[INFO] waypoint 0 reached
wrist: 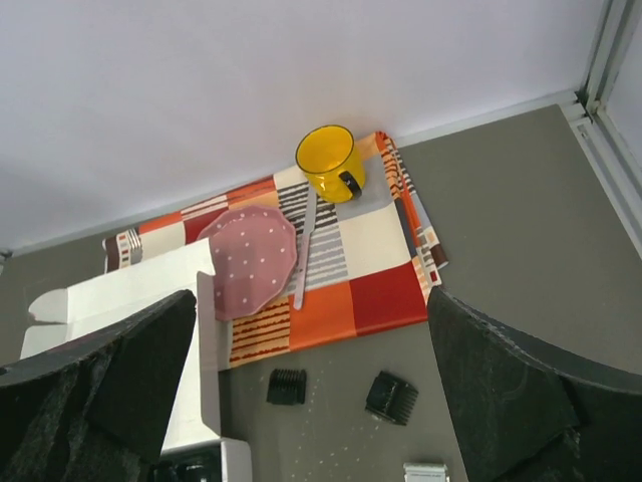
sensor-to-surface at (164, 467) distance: 18 in
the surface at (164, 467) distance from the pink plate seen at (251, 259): 12 in
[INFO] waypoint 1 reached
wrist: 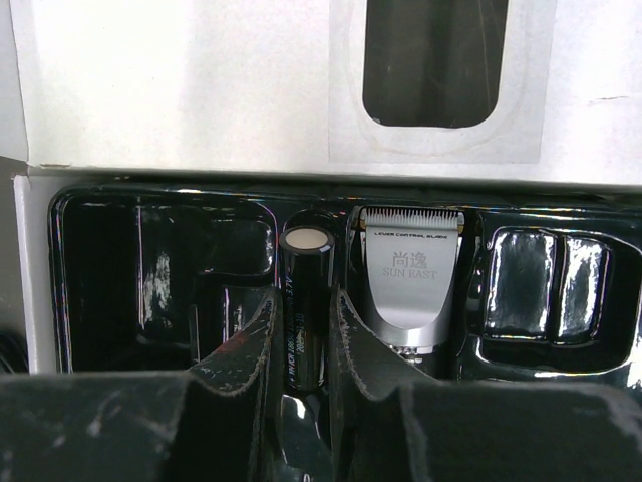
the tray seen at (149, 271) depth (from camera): 9 in
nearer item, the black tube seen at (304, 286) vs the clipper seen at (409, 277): the black tube
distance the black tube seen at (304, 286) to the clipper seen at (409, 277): 2 in
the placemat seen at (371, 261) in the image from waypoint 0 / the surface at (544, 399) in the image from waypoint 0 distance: 19 in
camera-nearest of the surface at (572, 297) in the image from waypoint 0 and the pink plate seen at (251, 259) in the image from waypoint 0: the surface at (572, 297) in the image from waypoint 0
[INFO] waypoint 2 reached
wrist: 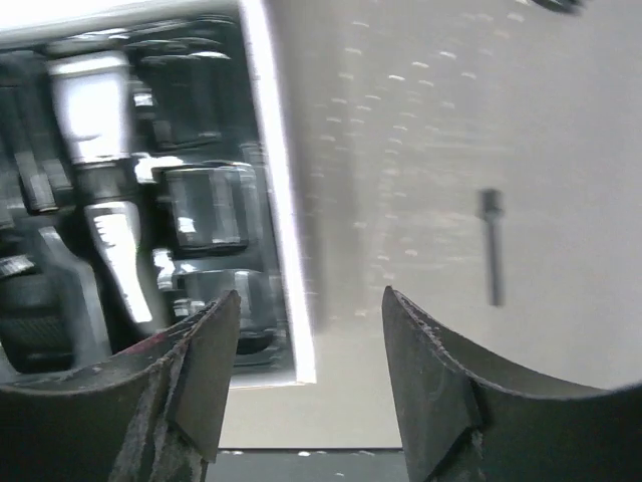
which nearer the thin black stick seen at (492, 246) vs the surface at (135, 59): the surface at (135, 59)
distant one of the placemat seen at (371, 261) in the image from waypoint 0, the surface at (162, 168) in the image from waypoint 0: the surface at (162, 168) in the image from waypoint 0
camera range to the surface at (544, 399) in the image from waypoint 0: 3 in
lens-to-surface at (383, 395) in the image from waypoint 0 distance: 18 in
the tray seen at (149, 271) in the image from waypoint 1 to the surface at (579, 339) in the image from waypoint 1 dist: 8 in
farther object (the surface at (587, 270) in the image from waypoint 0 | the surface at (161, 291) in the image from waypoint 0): the surface at (161, 291) in the image from waypoint 0
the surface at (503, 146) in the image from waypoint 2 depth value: 10 in
